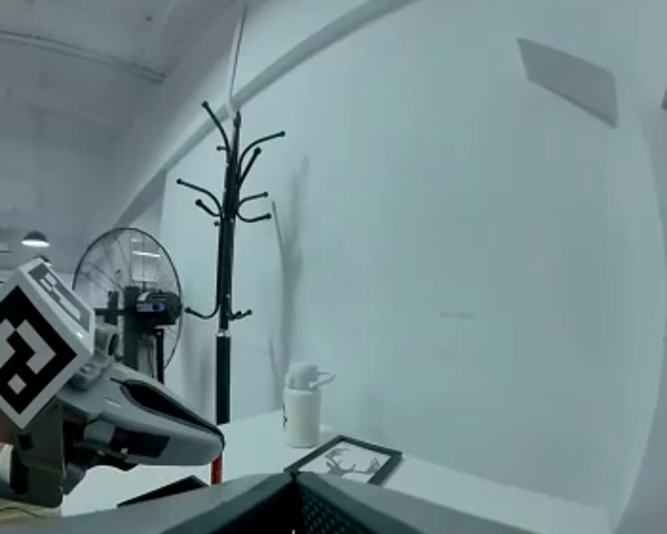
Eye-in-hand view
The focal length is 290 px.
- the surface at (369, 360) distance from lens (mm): 734
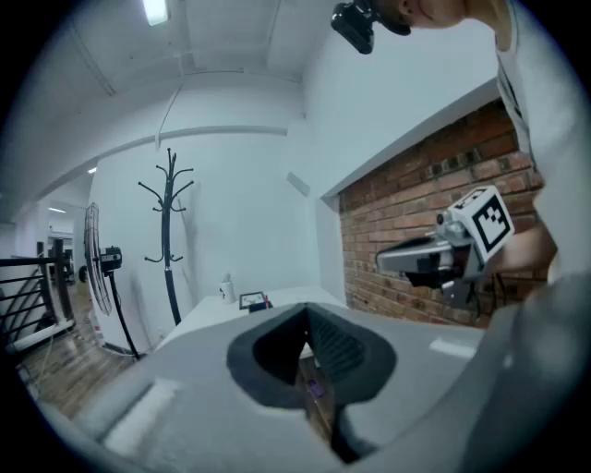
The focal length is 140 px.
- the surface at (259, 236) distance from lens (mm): 1029
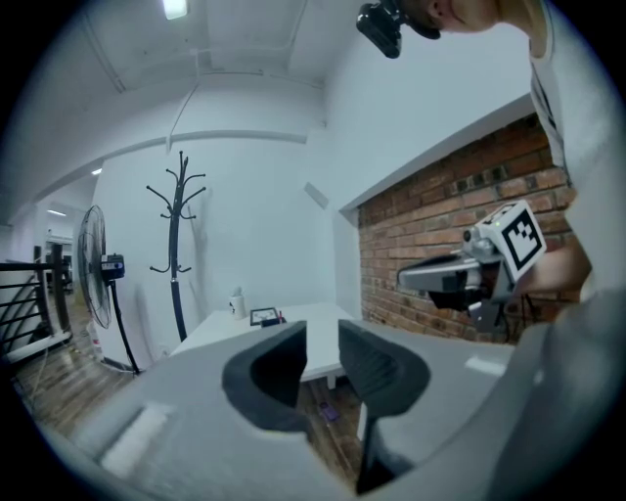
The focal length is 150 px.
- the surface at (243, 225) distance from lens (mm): 971
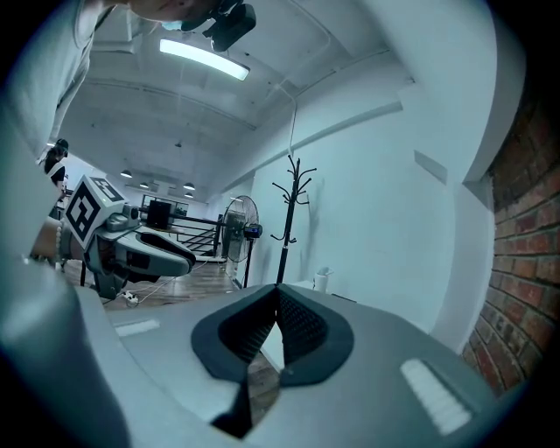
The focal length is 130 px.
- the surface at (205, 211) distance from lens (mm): 5047
